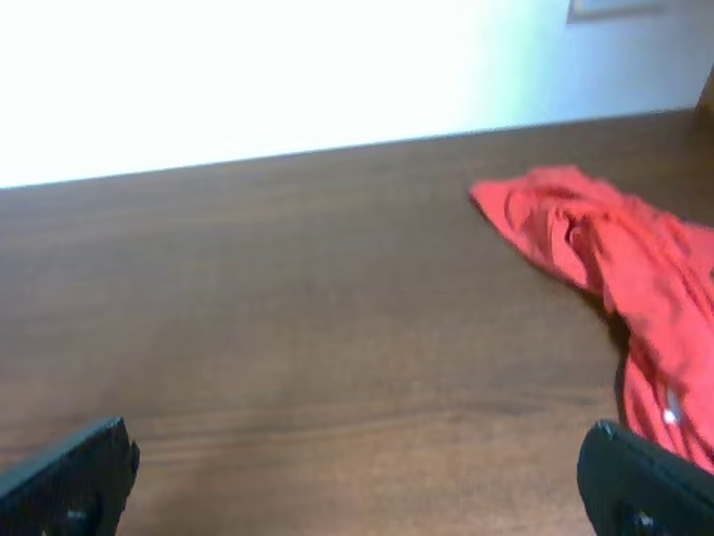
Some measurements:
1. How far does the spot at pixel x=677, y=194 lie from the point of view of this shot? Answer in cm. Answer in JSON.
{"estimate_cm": 52.0}
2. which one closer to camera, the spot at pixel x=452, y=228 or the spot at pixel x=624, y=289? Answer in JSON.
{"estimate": "spot at pixel x=624, y=289"}
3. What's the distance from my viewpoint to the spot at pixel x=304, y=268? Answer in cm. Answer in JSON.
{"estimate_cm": 46.7}
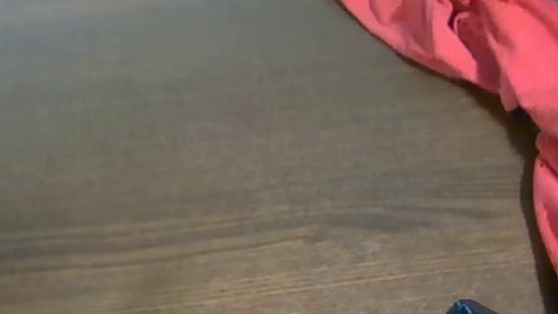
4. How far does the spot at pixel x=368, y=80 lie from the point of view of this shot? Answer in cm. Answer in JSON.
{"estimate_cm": 39.3}
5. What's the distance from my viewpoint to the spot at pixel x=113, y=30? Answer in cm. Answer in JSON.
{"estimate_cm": 43.3}
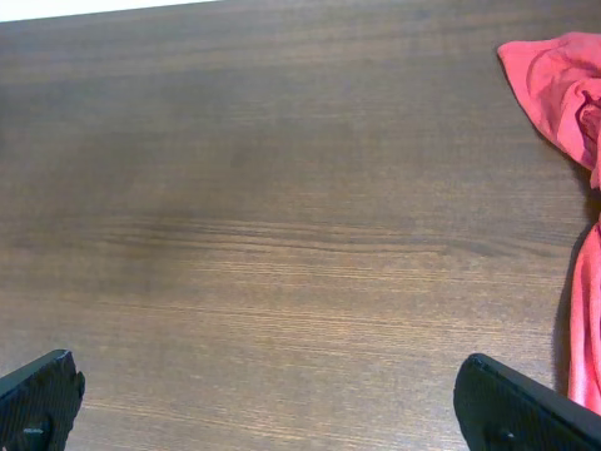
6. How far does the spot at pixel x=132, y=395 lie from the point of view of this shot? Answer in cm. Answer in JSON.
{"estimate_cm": 38.2}
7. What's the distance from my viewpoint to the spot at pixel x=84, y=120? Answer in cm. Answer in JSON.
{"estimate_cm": 54.4}
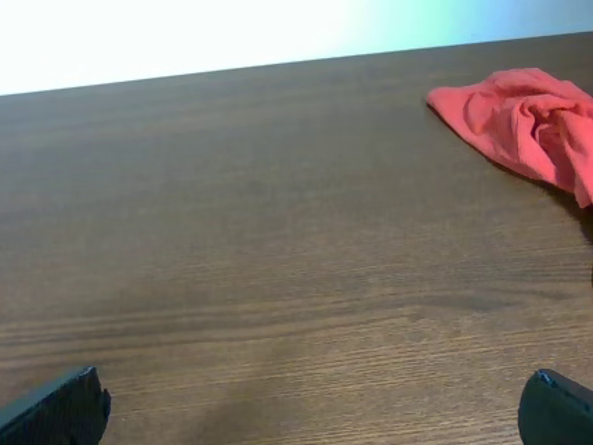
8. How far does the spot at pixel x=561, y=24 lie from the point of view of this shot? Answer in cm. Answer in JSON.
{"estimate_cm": 59.3}
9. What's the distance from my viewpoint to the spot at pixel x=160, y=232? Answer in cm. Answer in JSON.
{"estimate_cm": 36.0}
